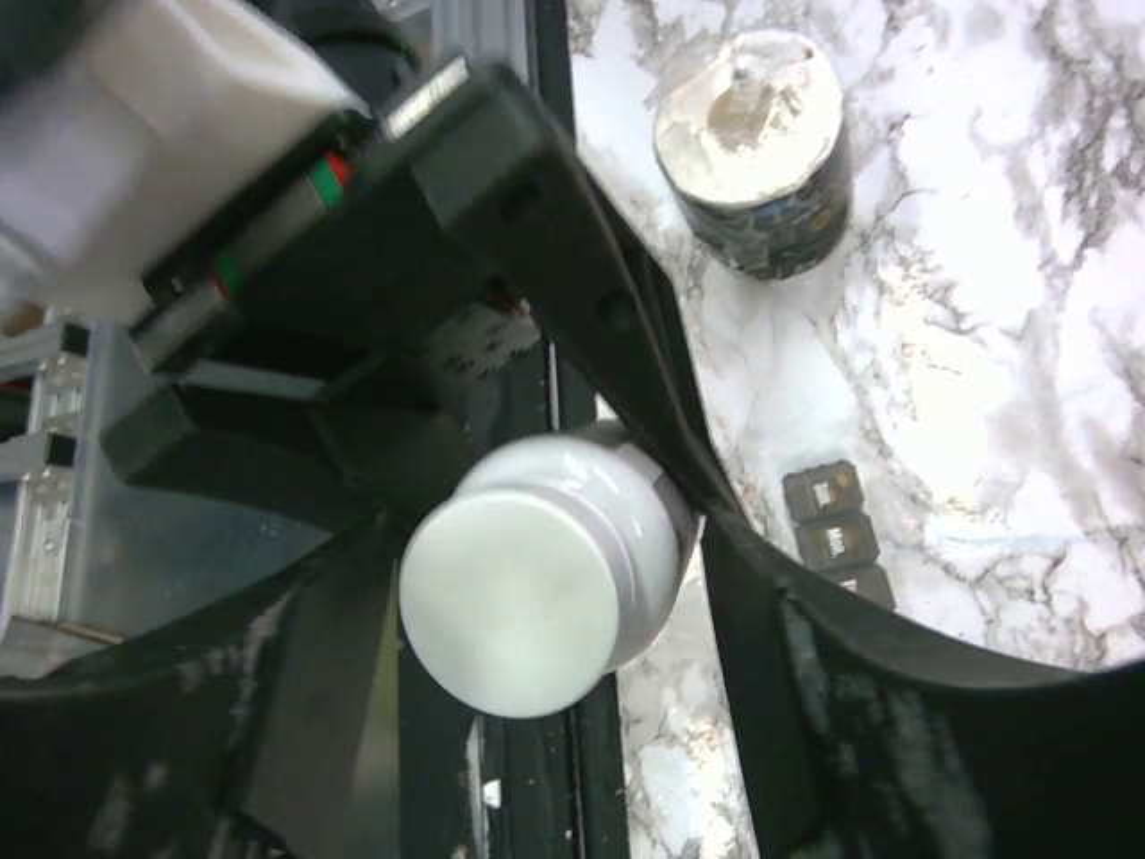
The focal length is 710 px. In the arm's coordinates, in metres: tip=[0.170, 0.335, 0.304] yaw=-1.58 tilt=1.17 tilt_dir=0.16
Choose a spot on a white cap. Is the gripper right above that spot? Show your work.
White cap: pixel (507, 589)
Spot straight below the gripper: (548, 526)
Offset right in the image ≈ 0.008 m, after correcting for the viewing angle (in raw pixels, the point is left of the landing spot)
Offset up in the image ≈ -0.015 m
Image right, in the arm's axes = (cos(yaw), sin(yaw)) = (cos(-1.58), sin(-1.58)) = (-0.009, -1.000)
Image up, in the arm's axes = (-sin(yaw), cos(yaw)) = (1.000, -0.009)
Move = offset right × image right + offset up × image up = 0.008 × (-0.009, -1.000) + (-0.015) × (1.000, -0.009) = (-0.015, -0.008) m
Target = tip + move = (0.170, 0.335) + (-0.015, -0.008) = (0.155, 0.327) m
Distance to move = √((-0.015)² + (-0.008)²) = 0.017 m
Lined up (within 0.02 m)? 0.017 < 0.02, so yes
